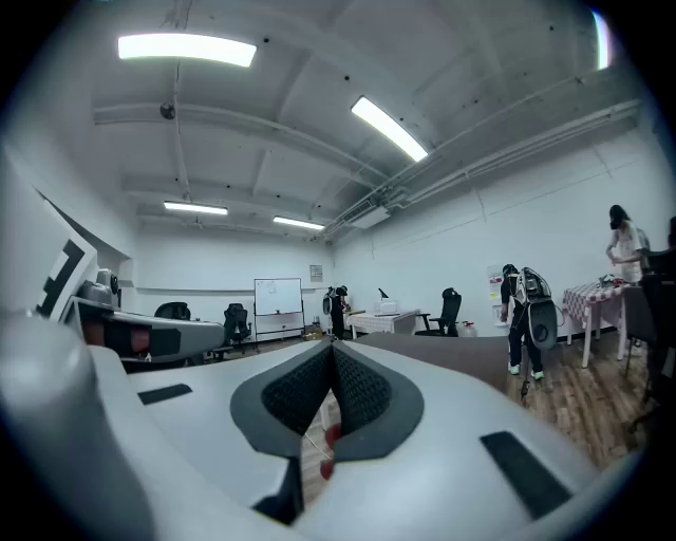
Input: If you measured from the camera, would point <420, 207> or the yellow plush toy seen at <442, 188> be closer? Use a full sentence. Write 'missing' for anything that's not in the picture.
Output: missing
